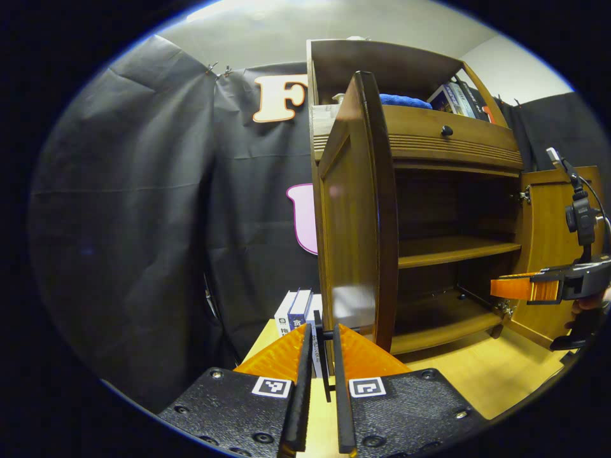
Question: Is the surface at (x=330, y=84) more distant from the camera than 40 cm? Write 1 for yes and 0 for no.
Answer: 1

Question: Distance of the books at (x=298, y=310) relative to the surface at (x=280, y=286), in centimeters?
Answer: 35.2 cm

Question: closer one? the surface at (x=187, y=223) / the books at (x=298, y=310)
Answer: the books at (x=298, y=310)

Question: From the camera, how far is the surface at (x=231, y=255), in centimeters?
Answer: 65.9 cm

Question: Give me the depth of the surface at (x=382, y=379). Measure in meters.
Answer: 0.056 m

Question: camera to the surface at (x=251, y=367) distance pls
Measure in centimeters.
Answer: 7.6 cm

